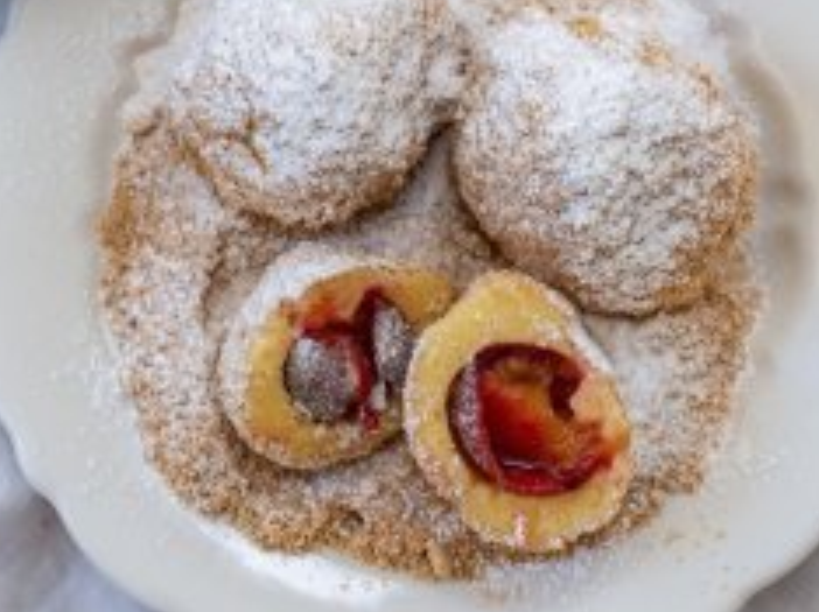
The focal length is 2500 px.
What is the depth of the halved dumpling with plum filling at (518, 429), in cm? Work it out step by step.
Edge pixels: (518, 272), (518, 555)
Real span ≈ 7.2 cm
Apparent span = 555 - 272 = 283 px
Depth = focal length × real span / apparent span = 2500 × 7.2 / 283 = 63.6 cm
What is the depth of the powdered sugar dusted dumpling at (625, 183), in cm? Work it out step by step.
Edge pixels: (610, 18), (611, 317)
Real span ≈ 7.7 cm
Apparent span = √((611 - 610)² + (317 - 18)²) = 299 px
Depth = focal length × real span / apparent span = 2500 × 7.7 / 299 = 64.4 cm
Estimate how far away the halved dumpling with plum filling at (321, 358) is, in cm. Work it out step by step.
Edge pixels: (366, 252), (281, 468)
Real span ≈ 6.0 cm
Apparent span = √((366 - 281)² + (468 - 252)²) = 232 px
Depth = focal length × real span / apparent span = 2500 × 6.0 / 232 = 64.7 cm
